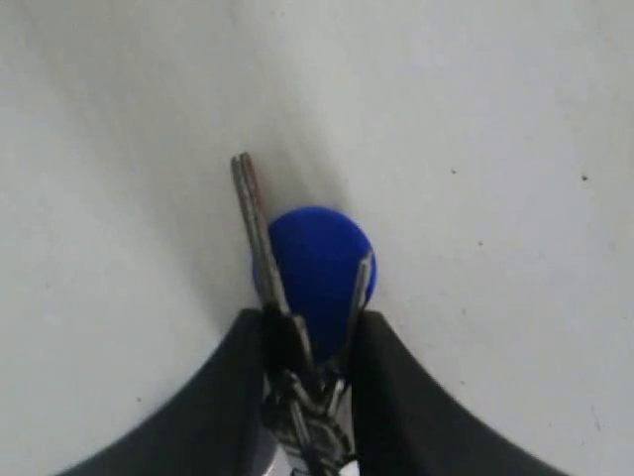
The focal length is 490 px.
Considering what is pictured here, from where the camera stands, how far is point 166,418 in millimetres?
72

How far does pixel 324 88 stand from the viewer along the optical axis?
4.55 inches

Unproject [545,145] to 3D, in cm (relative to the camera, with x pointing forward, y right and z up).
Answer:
(11.9, 5.6, 1.8)

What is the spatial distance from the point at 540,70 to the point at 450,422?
0.085m

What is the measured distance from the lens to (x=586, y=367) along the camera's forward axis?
0.126 meters

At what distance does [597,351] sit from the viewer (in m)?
0.126

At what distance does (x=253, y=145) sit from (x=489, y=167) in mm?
58

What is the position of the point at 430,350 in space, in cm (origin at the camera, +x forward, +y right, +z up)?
(12.5, 2.9, -3.4)

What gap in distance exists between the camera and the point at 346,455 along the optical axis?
0.354ft

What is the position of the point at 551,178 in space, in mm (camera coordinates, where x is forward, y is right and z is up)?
(120, 57, 10)

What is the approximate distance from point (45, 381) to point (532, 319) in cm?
12.4

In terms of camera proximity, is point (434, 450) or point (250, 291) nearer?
point (434, 450)

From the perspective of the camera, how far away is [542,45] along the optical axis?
116 millimetres

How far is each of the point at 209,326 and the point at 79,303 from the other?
32mm

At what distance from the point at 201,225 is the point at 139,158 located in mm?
22

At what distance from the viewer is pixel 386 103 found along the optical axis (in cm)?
11.6

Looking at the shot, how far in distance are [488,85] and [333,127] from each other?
38 mm

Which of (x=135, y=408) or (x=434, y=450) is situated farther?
(x=135, y=408)

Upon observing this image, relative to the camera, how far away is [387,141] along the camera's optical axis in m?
0.118

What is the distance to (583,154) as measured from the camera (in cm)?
11.9

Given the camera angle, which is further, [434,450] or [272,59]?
[272,59]
